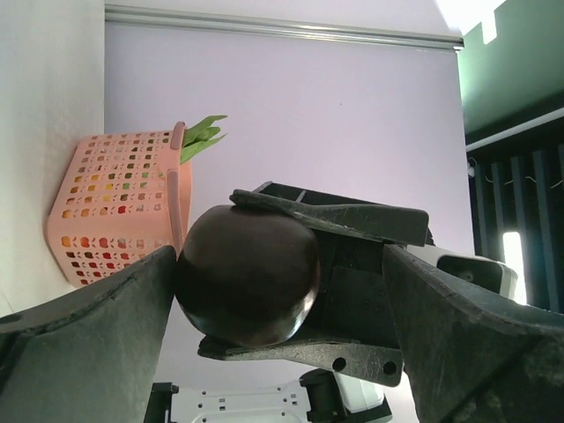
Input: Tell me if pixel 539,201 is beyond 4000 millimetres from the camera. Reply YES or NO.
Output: NO
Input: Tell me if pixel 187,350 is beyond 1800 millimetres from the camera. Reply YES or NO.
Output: NO
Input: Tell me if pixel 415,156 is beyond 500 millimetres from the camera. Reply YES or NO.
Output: YES
